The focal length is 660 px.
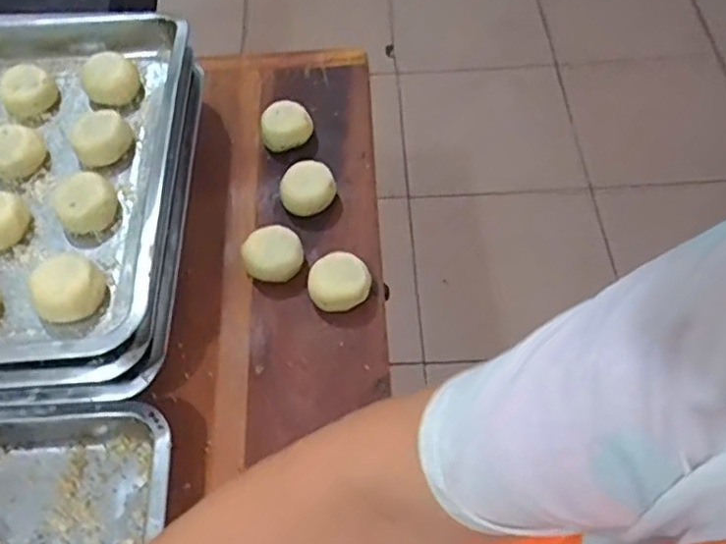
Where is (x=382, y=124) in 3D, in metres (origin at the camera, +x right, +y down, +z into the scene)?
(0.048, -0.369, 1.664)

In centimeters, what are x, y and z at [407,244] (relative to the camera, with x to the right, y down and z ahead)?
(9.5, -6.0, 144.1)

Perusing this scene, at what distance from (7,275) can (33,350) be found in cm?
12.5

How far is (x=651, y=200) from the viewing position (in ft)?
4.463

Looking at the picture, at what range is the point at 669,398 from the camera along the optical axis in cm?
20.7

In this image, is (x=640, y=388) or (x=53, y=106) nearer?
(x=640, y=388)

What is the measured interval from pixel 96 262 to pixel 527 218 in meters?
1.088

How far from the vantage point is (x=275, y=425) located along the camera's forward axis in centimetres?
54.1

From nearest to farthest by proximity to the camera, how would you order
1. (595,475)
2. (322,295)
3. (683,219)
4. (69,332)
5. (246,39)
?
(595,475)
(69,332)
(322,295)
(683,219)
(246,39)

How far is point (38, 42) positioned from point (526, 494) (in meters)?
0.675

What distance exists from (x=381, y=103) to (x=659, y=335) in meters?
1.520

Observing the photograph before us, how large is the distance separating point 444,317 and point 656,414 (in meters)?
1.200

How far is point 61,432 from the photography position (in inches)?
20.43

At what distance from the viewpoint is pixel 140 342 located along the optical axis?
0.489 metres

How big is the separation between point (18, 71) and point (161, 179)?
0.227 metres

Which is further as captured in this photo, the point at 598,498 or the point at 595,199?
the point at 595,199

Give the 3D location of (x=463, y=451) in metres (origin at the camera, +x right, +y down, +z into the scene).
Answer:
(0.043, 0.078, 0.287)

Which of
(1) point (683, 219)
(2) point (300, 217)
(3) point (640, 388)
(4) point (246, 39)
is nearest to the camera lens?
(3) point (640, 388)

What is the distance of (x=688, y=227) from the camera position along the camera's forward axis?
52.16 inches

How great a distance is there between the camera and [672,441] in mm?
213

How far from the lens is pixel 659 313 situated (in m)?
0.217

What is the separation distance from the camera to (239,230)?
0.643 metres
